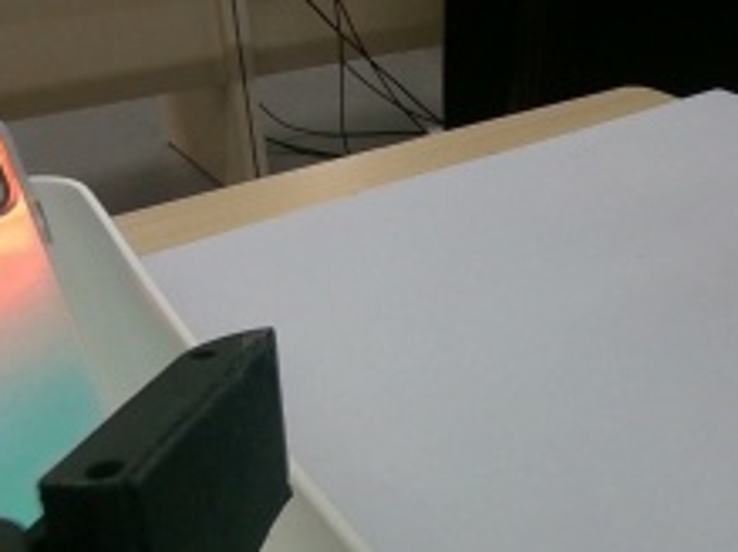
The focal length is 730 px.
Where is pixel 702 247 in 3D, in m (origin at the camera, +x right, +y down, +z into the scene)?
(0.200, -0.018, 0.414)

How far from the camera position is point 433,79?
211.5 centimetres

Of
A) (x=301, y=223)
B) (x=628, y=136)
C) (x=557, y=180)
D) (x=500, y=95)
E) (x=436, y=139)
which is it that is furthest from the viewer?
(x=500, y=95)

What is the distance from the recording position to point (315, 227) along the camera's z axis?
44.8 centimetres

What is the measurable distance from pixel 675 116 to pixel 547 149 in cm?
14.9

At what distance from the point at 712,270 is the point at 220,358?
368 millimetres

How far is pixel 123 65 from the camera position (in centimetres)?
164.7

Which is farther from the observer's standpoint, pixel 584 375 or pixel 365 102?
pixel 365 102

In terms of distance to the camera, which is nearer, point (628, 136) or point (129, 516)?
point (129, 516)

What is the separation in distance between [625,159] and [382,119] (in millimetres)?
1826

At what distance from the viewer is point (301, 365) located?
33.7 cm

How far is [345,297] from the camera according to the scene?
38.2 cm

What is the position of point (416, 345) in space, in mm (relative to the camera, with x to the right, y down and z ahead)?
(23, 33, 346)

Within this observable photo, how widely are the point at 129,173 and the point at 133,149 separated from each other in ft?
0.530

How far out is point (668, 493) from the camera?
25.9 centimetres

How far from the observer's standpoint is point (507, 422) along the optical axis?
29.8cm

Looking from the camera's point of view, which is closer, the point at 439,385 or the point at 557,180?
the point at 439,385

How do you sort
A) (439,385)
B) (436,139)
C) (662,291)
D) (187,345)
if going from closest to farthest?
1. (187,345)
2. (439,385)
3. (662,291)
4. (436,139)

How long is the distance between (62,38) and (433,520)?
1.543 metres

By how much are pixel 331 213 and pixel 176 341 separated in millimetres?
262

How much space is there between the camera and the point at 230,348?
9.5 cm

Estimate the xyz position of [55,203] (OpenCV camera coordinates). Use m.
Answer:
(-0.109, -0.025, 0.286)

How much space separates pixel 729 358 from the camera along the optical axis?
1.062ft
